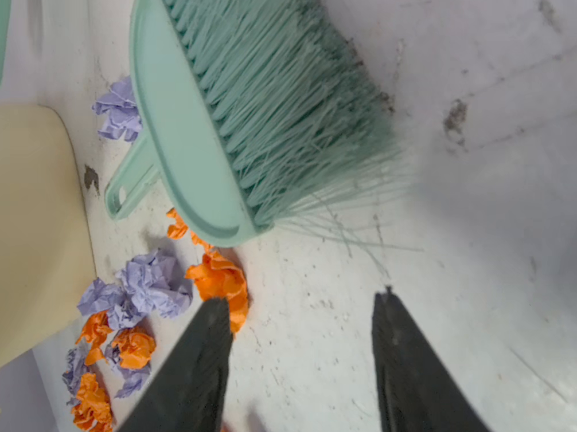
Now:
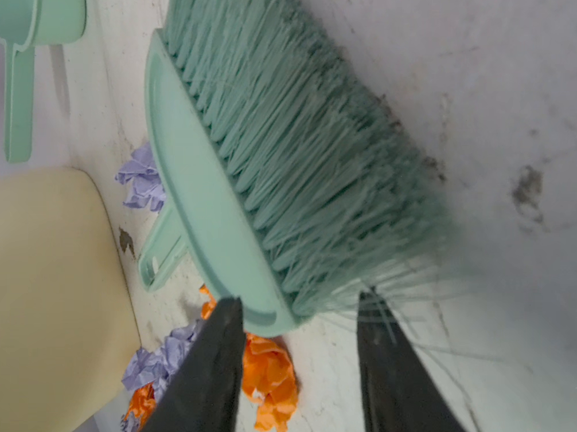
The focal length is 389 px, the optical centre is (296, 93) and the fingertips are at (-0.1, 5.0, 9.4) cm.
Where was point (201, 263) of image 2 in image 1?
[171, 188]
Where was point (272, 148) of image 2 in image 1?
[250, 79]
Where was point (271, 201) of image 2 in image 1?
[244, 127]
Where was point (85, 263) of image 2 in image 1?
[48, 196]
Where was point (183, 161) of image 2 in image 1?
[162, 93]
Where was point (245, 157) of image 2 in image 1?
[224, 88]
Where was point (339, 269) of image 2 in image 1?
[299, 178]
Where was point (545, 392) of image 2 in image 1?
[451, 279]
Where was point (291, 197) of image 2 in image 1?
[263, 121]
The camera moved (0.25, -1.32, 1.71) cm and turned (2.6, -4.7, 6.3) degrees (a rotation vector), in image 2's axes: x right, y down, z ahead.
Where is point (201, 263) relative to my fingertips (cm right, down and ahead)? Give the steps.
In image 1: (171, 188)
Lens distortion: small, but non-square pixels can throw off triangulation
Estimated depth ≈ 16.6 cm
Right of the camera ≈ -4.1 cm
Down from the camera ≈ 6.8 cm
Offset = (right, down, depth) - fingertips = (-4.1, 6.8, 16.6) - (-0.1, 5.0, 9.4) = (-4.0, 1.8, 7.2) cm
Between the fingers? no
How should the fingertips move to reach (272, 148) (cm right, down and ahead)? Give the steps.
In image 1: (250, 79)
Lens distortion: small, but non-square pixels can throw off triangulation
Estimated depth ≈ 12.0 cm
Right of the camera = (x - centre x) × depth / focal length = (272 - 296) × 12.0 / 389 = -0.7 cm
Down from the camera = (y - centre y) × depth / focal length = (148 - 93) × 12.0 / 389 = 1.7 cm
Offset = (right, down, depth) - fingertips = (-0.7, 1.7, 12.0) - (-0.1, 5.0, 9.4) = (-0.6, -3.3, 2.6) cm
Between the fingers? no
